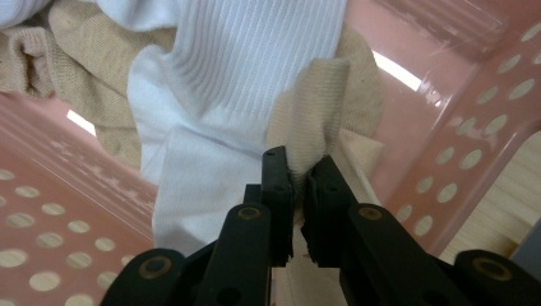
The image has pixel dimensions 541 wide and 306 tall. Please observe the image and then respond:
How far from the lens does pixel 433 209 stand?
107 mm

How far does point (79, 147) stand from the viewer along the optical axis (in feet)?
0.488

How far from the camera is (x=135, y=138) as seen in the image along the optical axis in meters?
0.135

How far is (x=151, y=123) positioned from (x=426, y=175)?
0.125 m

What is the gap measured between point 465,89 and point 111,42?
0.164 metres

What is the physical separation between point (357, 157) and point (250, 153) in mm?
47

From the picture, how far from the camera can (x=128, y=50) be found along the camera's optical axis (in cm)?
11.8

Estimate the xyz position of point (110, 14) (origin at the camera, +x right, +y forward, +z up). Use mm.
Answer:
(-63, 108, 54)

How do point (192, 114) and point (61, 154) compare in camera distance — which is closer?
point (192, 114)

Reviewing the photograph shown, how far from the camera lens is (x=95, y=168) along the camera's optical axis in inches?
5.85

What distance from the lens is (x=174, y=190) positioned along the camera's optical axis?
0.124 metres

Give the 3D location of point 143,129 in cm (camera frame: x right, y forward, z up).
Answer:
(-5.8, 12.6, 1.1)

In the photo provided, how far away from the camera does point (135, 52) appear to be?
4.65 inches

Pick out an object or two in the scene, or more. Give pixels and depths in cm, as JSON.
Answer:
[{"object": "pink basket", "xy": [459, 158], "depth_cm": 10.9}, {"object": "white ribbed sock", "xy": [246, 58], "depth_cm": 11.9}]

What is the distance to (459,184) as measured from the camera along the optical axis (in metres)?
0.101

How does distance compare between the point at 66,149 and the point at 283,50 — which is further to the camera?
the point at 66,149

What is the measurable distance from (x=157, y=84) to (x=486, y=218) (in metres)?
0.170
